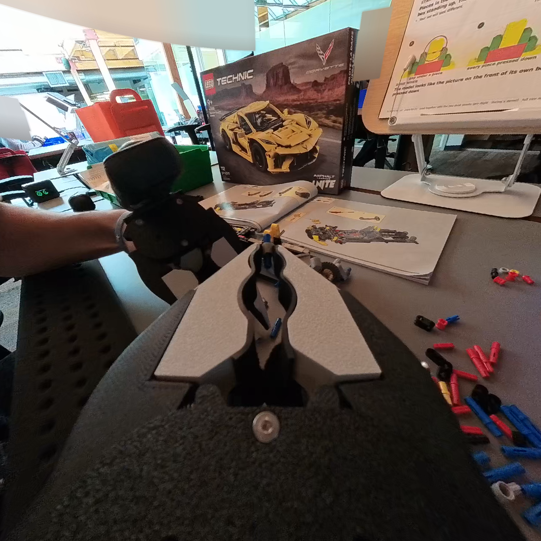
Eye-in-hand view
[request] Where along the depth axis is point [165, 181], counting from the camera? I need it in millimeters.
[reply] 150 millimeters
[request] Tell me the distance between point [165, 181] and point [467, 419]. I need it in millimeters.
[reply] 259 millimeters
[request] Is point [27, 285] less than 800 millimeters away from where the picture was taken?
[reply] yes
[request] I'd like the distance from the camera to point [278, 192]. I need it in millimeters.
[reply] 524 millimeters
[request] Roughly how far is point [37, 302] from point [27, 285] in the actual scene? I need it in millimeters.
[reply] 63 millimeters
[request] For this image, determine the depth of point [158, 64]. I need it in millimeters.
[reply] 4675 millimeters
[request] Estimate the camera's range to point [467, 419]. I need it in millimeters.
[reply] 155 millimeters
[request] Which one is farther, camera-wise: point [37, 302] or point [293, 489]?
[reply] point [37, 302]
